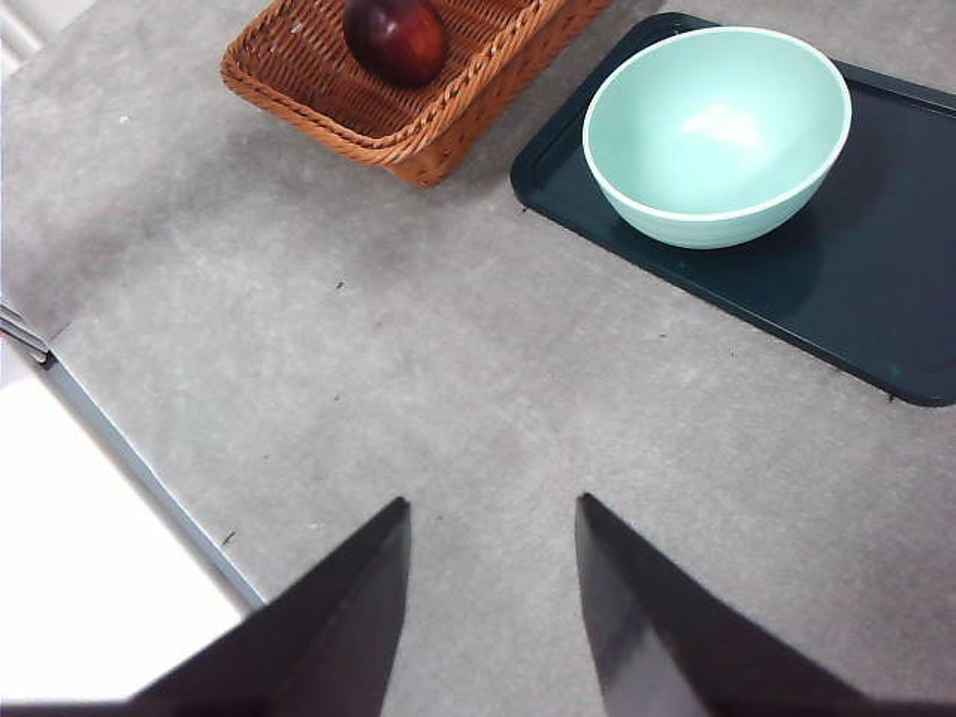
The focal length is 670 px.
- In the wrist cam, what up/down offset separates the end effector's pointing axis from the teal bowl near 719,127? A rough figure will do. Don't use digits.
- Five centimetres up
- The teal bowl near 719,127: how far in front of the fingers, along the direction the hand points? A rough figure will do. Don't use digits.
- Twenty-nine centimetres
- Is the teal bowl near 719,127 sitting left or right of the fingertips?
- Right
